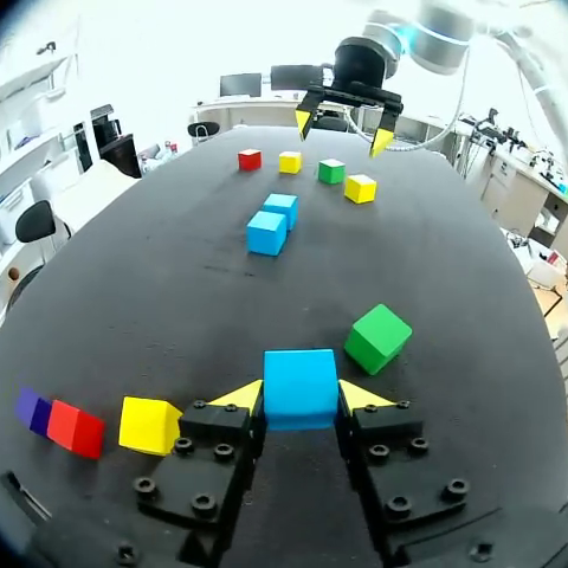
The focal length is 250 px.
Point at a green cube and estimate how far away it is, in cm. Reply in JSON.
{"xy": [379, 336], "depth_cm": 14.5}
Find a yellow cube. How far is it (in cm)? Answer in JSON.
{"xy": [148, 420], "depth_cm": 10.2}
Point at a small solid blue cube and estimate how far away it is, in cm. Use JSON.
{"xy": [301, 381], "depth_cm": 9.7}
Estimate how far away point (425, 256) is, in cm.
25.1
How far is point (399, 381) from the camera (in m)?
0.155
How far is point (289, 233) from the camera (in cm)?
26.4
